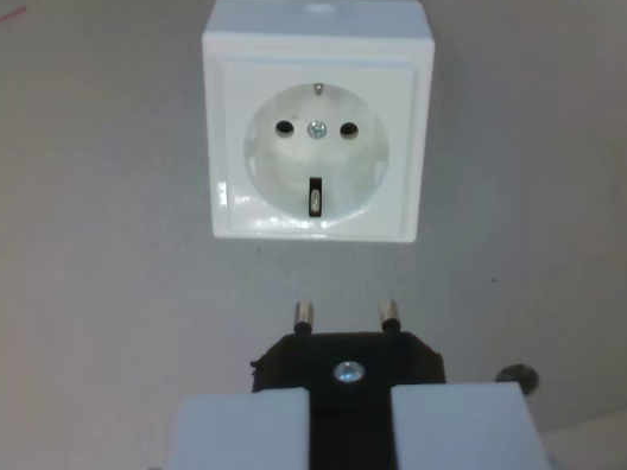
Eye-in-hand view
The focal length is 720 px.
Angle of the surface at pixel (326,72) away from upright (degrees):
77
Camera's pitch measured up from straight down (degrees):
29
